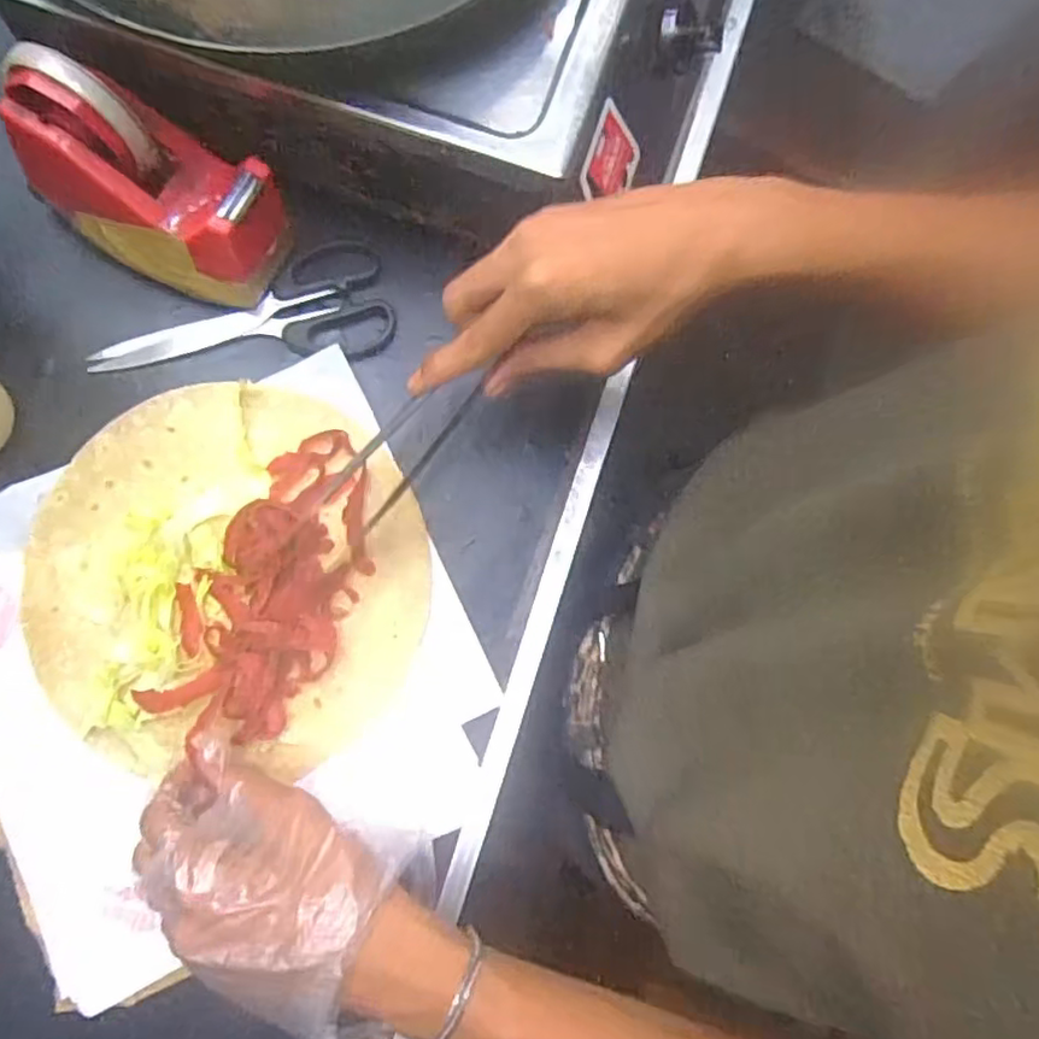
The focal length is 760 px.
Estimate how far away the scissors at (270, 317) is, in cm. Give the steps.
Edge pixels: (90, 356), (393, 338)
Physical size parallel to the image plane ≈ 19.9 cm
Size in pixels = √((393 - 90)² + (356 - 338)²) = 304 px
Depth = focal length · physical size / size in pixels = 760 · 19.9 / 304 = 49.7 cm
